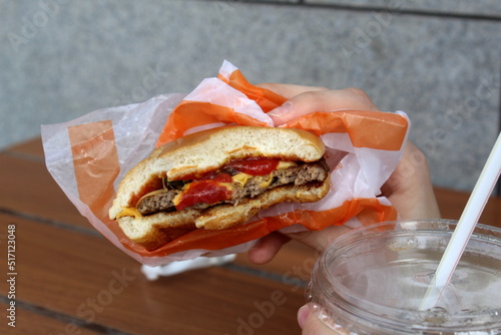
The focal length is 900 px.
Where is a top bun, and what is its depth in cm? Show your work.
Location: (215, 155)
Opposite edges: (121, 182), (312, 133)
Span in pixels = √((312 − 121)² + (182 − 133)²) = 197 px
Real span ≈ 8.6 cm
Distance from the camera = focal length × real span / span in pixels = 900 × 8.6 / 197 = 39.3 cm
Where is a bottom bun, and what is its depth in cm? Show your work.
Location: (213, 216)
Opposite edges: (127, 236), (328, 188)
Span in pixels = √((328 − 127)² + (236 − 188)²) = 207 px
Real span ≈ 9.2 cm
Distance from the camera = focal length × real span / span in pixels = 900 × 9.2 / 207 = 40.0 cm
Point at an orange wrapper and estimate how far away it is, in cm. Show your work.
Location: (216, 106)
Opposite edges: (48, 157), (394, 163)
Span in pixels = √((394 − 48)² + (163 − 157)²) = 346 px
Real span ≈ 16.0 cm
Distance from the camera = focal length × real span / span in pixels = 900 × 16.0 / 346 = 41.6 cm
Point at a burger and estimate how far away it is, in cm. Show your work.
Location: (217, 182)
Opposite edges: (109, 212), (324, 151)
Span in pixels = √((324 − 109)² + (212 − 151)²) = 223 px
Real span ≈ 9.8 cm
Distance from the camera = focal length × real span / span in pixels = 900 × 9.8 / 223 = 39.6 cm
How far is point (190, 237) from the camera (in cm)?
41.3
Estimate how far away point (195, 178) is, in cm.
39.8
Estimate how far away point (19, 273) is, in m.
0.456
